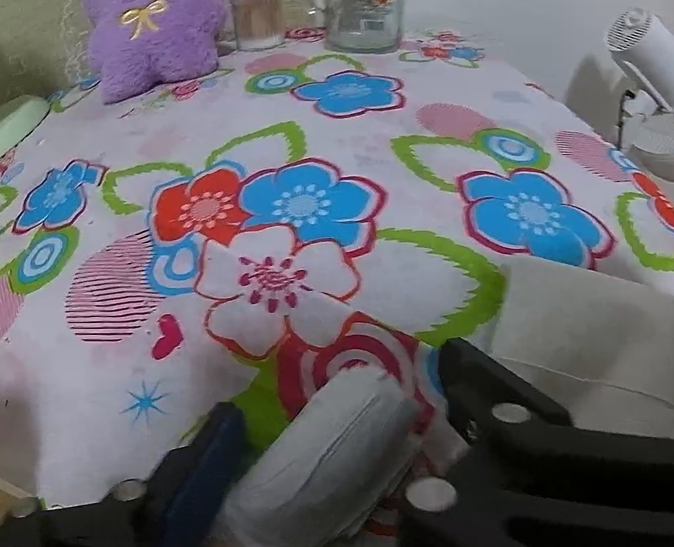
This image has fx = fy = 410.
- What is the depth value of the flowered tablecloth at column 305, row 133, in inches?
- 9.8 inches
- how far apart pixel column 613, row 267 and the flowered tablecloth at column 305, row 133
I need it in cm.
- 19.3 centimetres
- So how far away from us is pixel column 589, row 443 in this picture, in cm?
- 5.5 centimetres
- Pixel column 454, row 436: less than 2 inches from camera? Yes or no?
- No
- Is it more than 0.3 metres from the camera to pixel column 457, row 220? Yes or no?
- No
